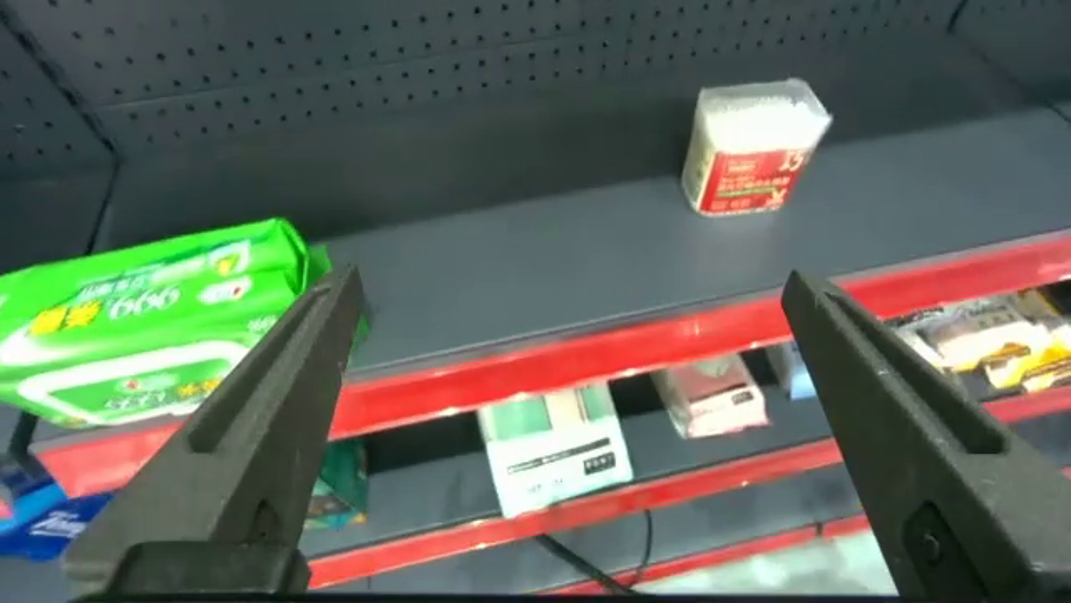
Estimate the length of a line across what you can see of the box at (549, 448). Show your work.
Actual span: about 17.1 cm
Opposite edges: (490, 463), (620, 431)
Span in the image = sqrt((620 - 490)^2 + (463 - 431)^2) = 134 px
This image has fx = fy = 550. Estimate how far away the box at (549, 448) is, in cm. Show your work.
Distance from the camera = focal length * actual span / span in the image = 550 * 17.1 / 134 = 70.2 cm
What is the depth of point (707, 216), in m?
0.435
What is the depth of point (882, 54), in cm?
56.5
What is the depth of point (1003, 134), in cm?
47.7
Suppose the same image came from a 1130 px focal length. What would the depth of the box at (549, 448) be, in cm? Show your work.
Distance from the camera = focal length * actual span / span in the image = 1130 * 17.1 / 134 = 144.2 cm
